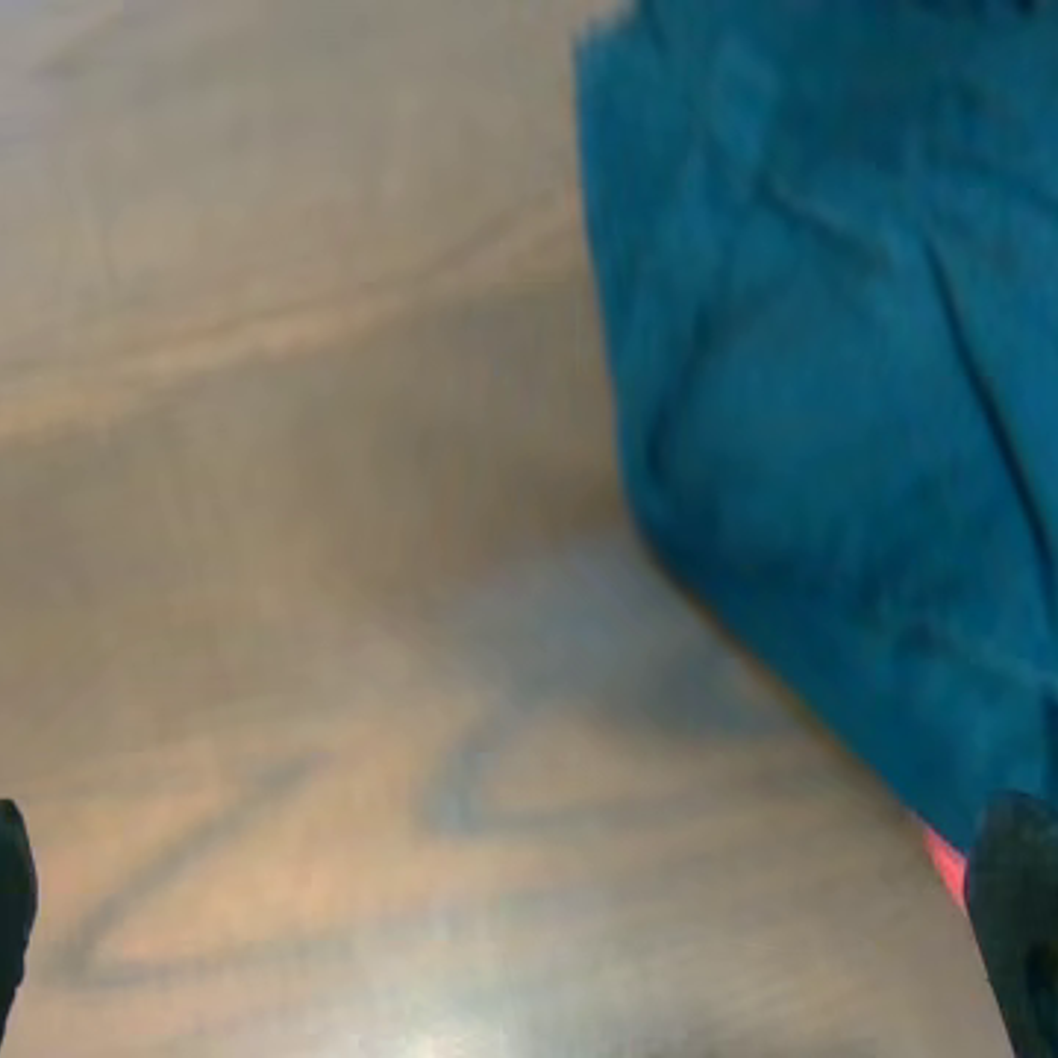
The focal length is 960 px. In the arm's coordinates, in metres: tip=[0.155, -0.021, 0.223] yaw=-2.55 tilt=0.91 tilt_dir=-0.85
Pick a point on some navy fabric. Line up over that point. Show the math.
Navy fabric: pixel (1018, 260)
Where the gripper would land: (609, 967)
Gap right in the image ≈ 0.158 m
Gap up in the image ≈ 0.229 m
Image right, in the arm's axes = (cos(yaw), sin(yaw)) = (cos(-2.55), sin(-2.55)) = (-0.830, -0.558)
Image up, in the arm's axes = (-sin(yaw), cos(yaw)) = (0.558, -0.830)
Move = gap right × image right + gap up × image up = 0.158 × (-0.830, -0.558) + 0.229 × (0.558, -0.830) = (-0.003, -0.278) m
Target = tip + move = (0.155, -0.021) + (-0.003, -0.278) = (0.152, -0.299) m
Distance to move = √((-0.003)² + (-0.278)²) = 0.278 m
Lined up before the move (within 0.02 m)? 0.278 ≥ 0.02, so no
